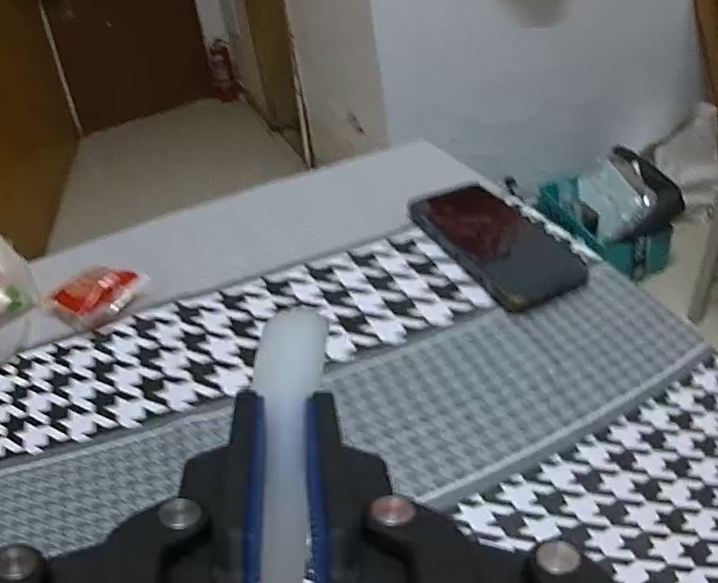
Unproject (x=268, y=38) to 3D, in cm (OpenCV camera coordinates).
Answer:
(-43.7, -130.2, 254.1)

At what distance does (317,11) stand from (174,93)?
2.347 meters

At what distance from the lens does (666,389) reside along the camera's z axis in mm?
291

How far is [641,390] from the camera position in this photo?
0.293 m

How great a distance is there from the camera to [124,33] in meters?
3.166

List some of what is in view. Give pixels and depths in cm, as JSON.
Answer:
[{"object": "white translucent strip", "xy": [282, 460], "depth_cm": 11.7}, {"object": "dark phone", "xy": [497, 232], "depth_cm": 42.3}, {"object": "small red packet", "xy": [96, 293], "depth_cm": 39.9}, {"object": "houndstooth cloth", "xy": [591, 372], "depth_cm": 31.2}]

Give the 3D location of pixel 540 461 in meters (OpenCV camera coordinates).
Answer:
(0.098, 0.090, 0.268)

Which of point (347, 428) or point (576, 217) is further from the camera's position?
point (576, 217)

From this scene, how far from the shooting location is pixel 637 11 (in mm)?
1468

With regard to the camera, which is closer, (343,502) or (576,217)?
(343,502)

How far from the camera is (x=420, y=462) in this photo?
0.913 ft

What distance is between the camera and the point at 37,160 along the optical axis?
225.7 centimetres

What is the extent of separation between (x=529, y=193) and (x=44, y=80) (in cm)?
278.1

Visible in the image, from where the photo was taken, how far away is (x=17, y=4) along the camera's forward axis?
2.289 metres

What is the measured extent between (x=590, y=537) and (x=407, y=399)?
0.443ft

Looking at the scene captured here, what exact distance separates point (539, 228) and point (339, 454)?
36.5 centimetres

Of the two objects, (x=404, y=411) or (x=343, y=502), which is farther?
(x=404, y=411)

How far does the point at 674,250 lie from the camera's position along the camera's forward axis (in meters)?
1.602
